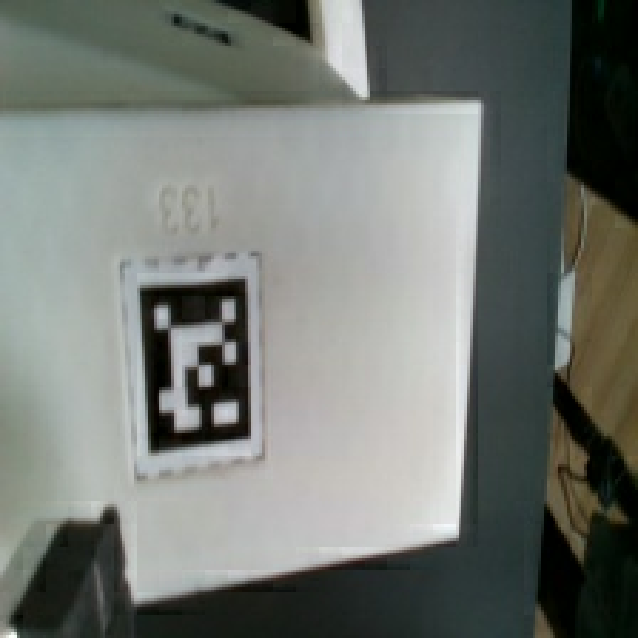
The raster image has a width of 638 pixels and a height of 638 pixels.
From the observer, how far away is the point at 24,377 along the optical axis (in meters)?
0.085

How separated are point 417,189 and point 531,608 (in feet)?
1.356

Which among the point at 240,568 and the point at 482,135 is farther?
the point at 482,135

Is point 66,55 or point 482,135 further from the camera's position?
point 482,135

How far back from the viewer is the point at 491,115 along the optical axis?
0.289 meters

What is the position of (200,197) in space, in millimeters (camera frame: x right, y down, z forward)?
(-23, -12, 86)

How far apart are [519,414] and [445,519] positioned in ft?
0.932

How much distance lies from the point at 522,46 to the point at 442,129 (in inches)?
8.86

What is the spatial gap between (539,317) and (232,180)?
31.3 centimetres

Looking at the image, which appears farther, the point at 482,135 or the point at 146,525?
the point at 482,135

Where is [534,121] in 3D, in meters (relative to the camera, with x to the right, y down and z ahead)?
(0.139, -0.072, 0.298)

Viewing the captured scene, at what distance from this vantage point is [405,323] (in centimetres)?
10.1

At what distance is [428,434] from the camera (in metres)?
0.104

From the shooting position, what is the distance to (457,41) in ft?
0.888

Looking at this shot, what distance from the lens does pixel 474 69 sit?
0.278 metres

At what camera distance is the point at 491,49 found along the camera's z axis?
0.278 m

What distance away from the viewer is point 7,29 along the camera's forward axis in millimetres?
97

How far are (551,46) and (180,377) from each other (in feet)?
0.930

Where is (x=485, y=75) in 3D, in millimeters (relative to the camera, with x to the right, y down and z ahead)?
(101, -84, 281)

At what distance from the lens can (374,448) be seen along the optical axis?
10.2 centimetres

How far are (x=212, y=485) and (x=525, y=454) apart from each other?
341 mm
